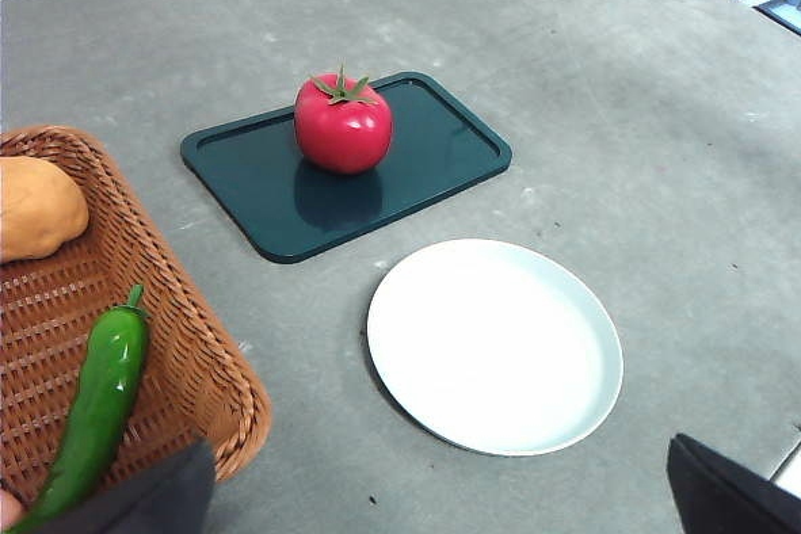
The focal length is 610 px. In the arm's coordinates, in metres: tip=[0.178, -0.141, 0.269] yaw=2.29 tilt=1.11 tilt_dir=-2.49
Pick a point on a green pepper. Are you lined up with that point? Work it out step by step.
Green pepper: pixel (96, 408)
Going straight down, the gripper lands: below the picture
Offset right in the picture ≈ -0.166 m
Offset up in the picture ≈ 0.126 m
Picture right, in the arm's axes = (cos(yaw), sin(yaw)) = (cos(2.29), sin(2.29)) = (-0.659, 0.752)
Picture up, in the arm's axes = (-sin(yaw), cos(yaw)) = (-0.752, -0.659)
Move = offset right × picture right + offset up × picture up = -0.166 × (-0.659, 0.752) + 0.126 × (-0.752, -0.659) = (0.015, -0.208) m
Target = tip + move = (0.178, -0.141) + (0.015, -0.208) = (0.193, -0.349) m
Length of the move = √(0.015² + (-0.208)²) = 0.209 m
Lined up (within 0.02 m)? 0.209 ≥ 0.02, so no
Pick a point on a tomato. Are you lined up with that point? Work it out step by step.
Tomato: pixel (344, 124)
Going straight down, the gripper lands: below the picture
Offset right in the picture ≈ -0.059 m
Offset up in the picture ≈ 0.382 m
Picture right, in the arm's axes = (cos(yaw), sin(yaw)) = (cos(2.29), sin(2.29)) = (-0.659, 0.752)
Picture up, in the arm's axes = (-sin(yaw), cos(yaw)) = (-0.752, -0.659)
Move = offset right × picture right + offset up × picture up = -0.059 × (-0.659, 0.752) + 0.382 × (-0.752, -0.659) = (-0.248, -0.296) m
Target = tip + move = (0.178, -0.141) + (-0.248, -0.296) = (-0.070, -0.437) m
Length of the move = √((-0.248)² + (-0.296)²) = 0.386 m
Lined up (within 0.02 m)? 0.386 ≥ 0.02, so no
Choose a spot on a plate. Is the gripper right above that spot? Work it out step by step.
Plate: pixel (494, 344)
Going straight down, the gripper lands: below the picture
Offset right in the picture ≈ 0.066 m
Offset up in the picture ≈ 0.226 m
Picture right, in the arm's axes = (cos(yaw), sin(yaw)) = (cos(2.29), sin(2.29)) = (-0.659, 0.752)
Picture up, in the arm's axes = (-sin(yaw), cos(yaw)) = (-0.752, -0.659)
Move = offset right × picture right + offset up × picture up = 0.066 × (-0.659, 0.752) + 0.226 × (-0.752, -0.659) = (-0.213, -0.099) m
Target = tip + move = (0.178, -0.141) + (-0.213, -0.099) = (-0.035, -0.240) m
Length of the move = √((-0.213)² + (-0.099)²) = 0.235 m
Lined up (within 0.02 m)? 0.235 ≥ 0.02, so no
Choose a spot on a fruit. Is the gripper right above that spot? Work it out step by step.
Fruit: pixel (38, 206)
Going straight down, the gripper lands: below the picture
Offset right in the picture ≈ -0.234 m
Offset up in the picture ≈ 0.245 m
Picture right, in the arm's axes = (cos(yaw), sin(yaw)) = (cos(2.29), sin(2.29)) = (-0.659, 0.752)
Picture up, in the arm's axes = (-sin(yaw), cos(yaw)) = (-0.752, -0.659)
Move = offset right × picture right + offset up × picture up = -0.234 × (-0.659, 0.752) + 0.245 × (-0.752, -0.659) = (-0.030, -0.337) m
Target = tip + move = (0.178, -0.141) + (-0.030, -0.337) = (0.148, -0.478) m
Length of the move = √((-0.030)² + (-0.337)²) = 0.338 m
Lined up (within 0.02 m)? 0.338 ≥ 0.02, so no
